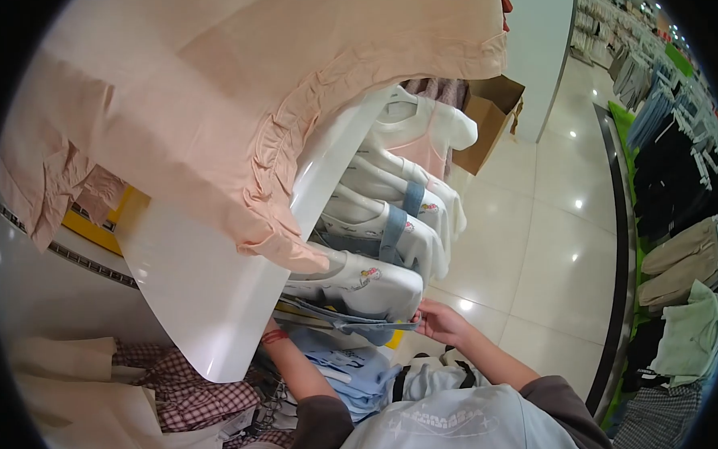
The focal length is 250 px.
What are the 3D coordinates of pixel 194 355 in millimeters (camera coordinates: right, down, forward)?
(-116, 88, 125)

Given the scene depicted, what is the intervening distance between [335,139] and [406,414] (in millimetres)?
313

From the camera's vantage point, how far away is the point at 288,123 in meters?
0.129

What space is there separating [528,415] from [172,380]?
0.532 meters

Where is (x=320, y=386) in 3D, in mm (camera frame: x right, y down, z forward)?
(-69, 281, 361)

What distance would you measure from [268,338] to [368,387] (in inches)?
10.98

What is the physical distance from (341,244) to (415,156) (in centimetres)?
30.1

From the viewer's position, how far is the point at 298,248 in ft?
0.294

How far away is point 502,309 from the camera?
3.675 ft

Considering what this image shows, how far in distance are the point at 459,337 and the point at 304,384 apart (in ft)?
0.918

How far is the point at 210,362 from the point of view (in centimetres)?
12.5

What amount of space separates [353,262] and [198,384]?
37.6 cm

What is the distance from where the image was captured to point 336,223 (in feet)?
1.557

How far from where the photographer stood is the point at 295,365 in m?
0.369

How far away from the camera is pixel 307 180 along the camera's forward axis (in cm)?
16.7

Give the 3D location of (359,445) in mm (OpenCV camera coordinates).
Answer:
(-1, 255, 201)

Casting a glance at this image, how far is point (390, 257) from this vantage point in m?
0.512

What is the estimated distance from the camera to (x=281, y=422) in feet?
1.380
